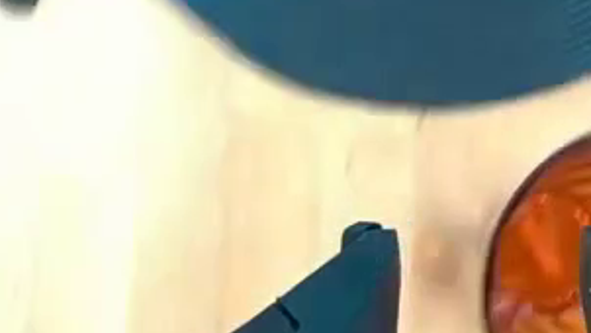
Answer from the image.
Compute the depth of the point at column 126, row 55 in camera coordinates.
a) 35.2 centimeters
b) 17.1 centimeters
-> a
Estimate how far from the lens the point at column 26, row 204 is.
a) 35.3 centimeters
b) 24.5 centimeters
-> a
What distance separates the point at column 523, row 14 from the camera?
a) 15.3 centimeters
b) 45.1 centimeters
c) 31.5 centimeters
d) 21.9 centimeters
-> c
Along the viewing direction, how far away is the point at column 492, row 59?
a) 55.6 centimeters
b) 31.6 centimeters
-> b
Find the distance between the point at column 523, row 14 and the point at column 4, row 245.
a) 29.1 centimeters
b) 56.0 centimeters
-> a
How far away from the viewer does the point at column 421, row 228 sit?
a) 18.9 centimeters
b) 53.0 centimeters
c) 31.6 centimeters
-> c
